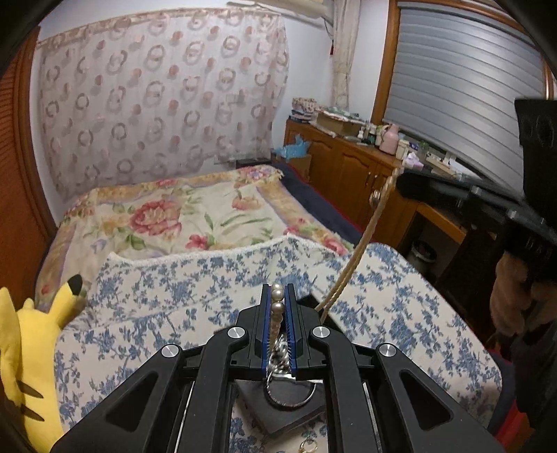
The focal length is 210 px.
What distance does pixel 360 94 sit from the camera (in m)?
1.595

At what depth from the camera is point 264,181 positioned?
1.221 meters

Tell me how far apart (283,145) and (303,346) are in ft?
7.574

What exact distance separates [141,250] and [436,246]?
189.0cm

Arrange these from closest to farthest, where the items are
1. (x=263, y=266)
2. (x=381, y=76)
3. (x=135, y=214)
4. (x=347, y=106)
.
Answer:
(x=263, y=266) < (x=135, y=214) < (x=381, y=76) < (x=347, y=106)

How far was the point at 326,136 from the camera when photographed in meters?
1.630

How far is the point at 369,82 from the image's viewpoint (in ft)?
4.778

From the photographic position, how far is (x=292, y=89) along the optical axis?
70.35 inches

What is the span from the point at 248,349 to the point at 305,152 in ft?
6.344

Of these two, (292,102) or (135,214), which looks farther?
(292,102)

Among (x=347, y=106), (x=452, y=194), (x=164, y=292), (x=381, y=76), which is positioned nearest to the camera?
(x=452, y=194)

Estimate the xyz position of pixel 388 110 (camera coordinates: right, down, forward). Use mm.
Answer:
(983, -1134, 1485)

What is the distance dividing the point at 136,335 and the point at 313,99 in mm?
2435

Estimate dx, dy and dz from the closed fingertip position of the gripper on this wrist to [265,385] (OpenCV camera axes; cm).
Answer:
(-1.5, 13.7, 7.4)

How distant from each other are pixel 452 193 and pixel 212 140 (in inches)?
78.41

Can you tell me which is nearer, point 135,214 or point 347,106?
point 135,214

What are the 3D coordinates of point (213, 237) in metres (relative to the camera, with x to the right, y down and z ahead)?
(-0.254, 0.001, 0.816)

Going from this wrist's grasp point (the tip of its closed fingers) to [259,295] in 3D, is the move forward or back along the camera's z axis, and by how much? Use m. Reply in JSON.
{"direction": "forward", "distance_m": 0.179}

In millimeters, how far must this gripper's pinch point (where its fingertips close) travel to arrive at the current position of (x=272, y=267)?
520

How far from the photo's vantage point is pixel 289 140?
2038mm

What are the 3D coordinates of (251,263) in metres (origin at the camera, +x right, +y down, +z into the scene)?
(-0.089, 0.085, 0.697)

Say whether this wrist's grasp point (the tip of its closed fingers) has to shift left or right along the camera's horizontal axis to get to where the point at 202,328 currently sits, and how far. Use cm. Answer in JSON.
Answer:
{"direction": "left", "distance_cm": 10.1}

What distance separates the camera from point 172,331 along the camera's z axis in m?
0.241

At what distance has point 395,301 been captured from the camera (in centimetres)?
32.8

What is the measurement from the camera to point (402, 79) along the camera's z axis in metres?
1.230

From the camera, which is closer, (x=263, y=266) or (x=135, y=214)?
(x=263, y=266)

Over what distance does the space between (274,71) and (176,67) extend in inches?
35.26
